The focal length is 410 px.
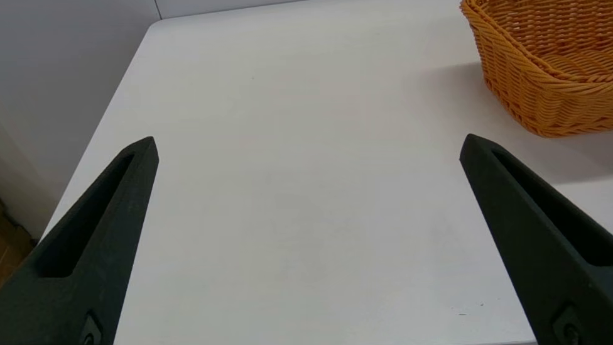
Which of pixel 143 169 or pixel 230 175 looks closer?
pixel 143 169

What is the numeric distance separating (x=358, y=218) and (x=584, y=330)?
0.930ft

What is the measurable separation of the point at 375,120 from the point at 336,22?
0.244 meters

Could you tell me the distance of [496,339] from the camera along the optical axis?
0.280 meters

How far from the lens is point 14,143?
859 mm

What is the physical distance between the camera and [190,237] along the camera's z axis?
35.4 centimetres

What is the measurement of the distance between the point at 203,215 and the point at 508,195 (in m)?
0.307

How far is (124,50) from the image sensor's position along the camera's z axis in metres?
0.717

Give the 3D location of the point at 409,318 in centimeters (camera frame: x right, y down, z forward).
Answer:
(7.3, 10.4, 29.3)

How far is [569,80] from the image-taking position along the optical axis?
1.133 ft

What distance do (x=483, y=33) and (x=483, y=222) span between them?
0.197 metres

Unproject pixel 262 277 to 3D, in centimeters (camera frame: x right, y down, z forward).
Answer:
(-3.6, 8.4, 32.4)

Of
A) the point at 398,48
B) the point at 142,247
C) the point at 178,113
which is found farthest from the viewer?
the point at 398,48

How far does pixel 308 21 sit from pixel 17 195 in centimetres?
90.4

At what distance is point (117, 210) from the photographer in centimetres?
8.7

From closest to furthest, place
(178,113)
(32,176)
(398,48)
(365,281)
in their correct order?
(365,281)
(178,113)
(398,48)
(32,176)

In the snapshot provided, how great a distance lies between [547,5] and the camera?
47.6 cm

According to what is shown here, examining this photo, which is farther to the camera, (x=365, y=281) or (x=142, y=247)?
(x=142, y=247)

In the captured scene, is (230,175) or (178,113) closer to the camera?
(230,175)

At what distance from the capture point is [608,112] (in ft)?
1.234

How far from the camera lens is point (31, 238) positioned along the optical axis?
114.1cm

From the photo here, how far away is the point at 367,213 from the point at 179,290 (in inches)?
6.71

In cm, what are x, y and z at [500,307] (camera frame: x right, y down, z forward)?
(13.7, 9.6, 29.5)
